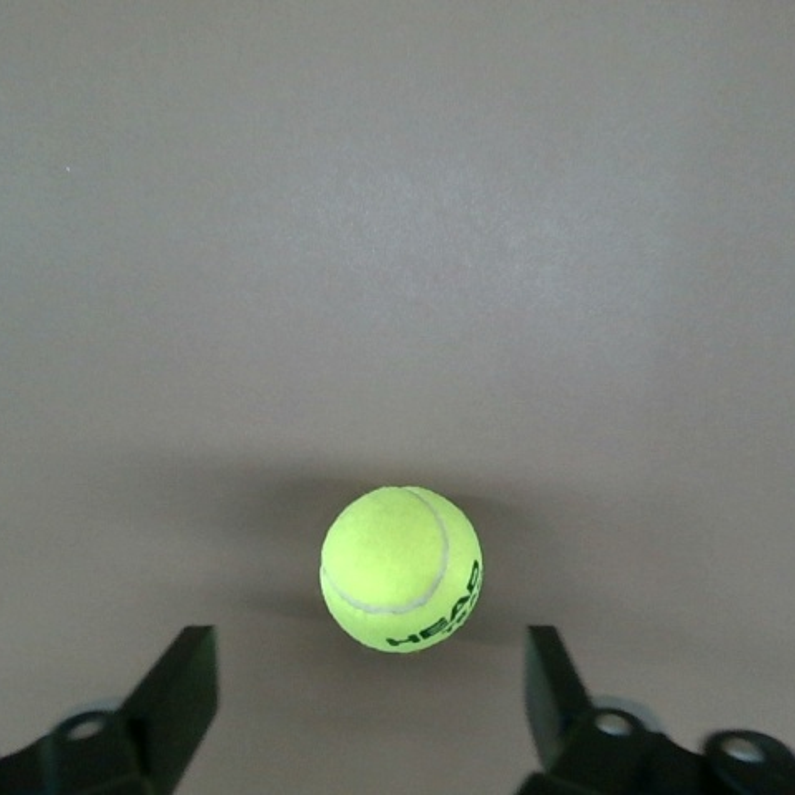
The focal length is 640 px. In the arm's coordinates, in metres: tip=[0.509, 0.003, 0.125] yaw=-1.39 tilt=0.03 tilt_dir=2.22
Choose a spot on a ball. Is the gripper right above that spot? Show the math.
Ball: at (401, 568)
Spot straight below the gripper: (389, 546)
Error right in the image: about 0.005 m
Error up in the image: about -0.008 m
Image right, in the arm's axes = (cos(yaw), sin(yaw)) = (cos(-1.39), sin(-1.39)) = (0.180, -0.984)
Image up, in the arm's axes = (-sin(yaw), cos(yaw)) = (0.984, 0.180)
Move = error right * image right + error up * image up = 0.005 * (0.180, -0.984) + (-0.008) * (0.984, 0.180) = (-0.007, -0.006) m
Target = tip + move = (0.509, 0.003) + (-0.007, -0.006) = (0.502, -0.003) m
Distance to move = sqrt((-0.007)^2 + (-0.006)^2) = 0.009 m
Lined up (within 0.02 m)? 0.009 < 0.02, so yes
